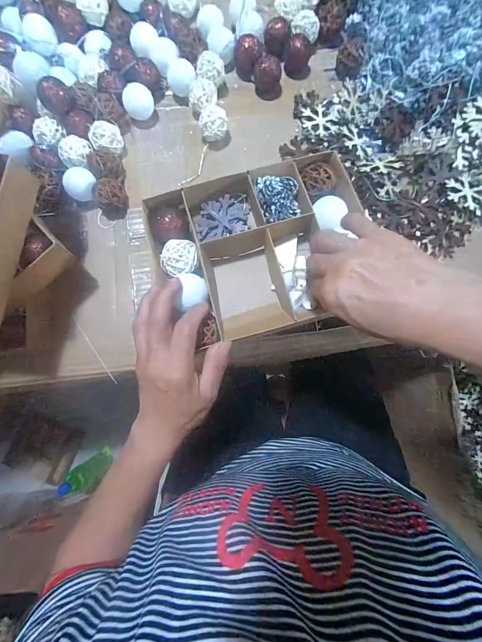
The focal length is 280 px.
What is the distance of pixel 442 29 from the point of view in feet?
1.155

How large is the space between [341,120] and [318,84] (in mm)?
77

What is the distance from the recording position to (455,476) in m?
0.469

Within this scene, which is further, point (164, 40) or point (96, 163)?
point (164, 40)

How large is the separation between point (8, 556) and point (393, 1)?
1417 millimetres

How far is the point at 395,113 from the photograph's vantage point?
37.1 centimetres

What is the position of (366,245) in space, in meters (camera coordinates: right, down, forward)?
(0.094, -0.057, 0.213)

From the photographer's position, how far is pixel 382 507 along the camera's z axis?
22.2 centimetres

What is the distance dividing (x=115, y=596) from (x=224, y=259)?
1.000 ft

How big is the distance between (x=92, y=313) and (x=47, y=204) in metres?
0.144

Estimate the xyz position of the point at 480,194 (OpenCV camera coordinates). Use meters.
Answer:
(0.296, -0.157, 0.350)

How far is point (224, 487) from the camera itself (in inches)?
10.63

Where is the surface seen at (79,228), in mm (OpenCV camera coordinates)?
(-207, -119, 362)

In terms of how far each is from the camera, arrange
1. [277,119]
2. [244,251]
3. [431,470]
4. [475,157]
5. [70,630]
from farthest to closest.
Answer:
[431,470] → [277,119] → [475,157] → [244,251] → [70,630]

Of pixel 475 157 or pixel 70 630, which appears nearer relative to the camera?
pixel 70 630

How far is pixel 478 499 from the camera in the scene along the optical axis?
45.2 cm

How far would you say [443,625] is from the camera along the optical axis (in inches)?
6.01

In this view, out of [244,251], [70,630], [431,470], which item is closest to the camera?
[70,630]

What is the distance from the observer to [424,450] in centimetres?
52.5

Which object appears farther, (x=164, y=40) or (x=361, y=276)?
(x=164, y=40)

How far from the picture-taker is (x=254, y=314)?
305mm

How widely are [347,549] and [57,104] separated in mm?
541

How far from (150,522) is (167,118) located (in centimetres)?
48.6
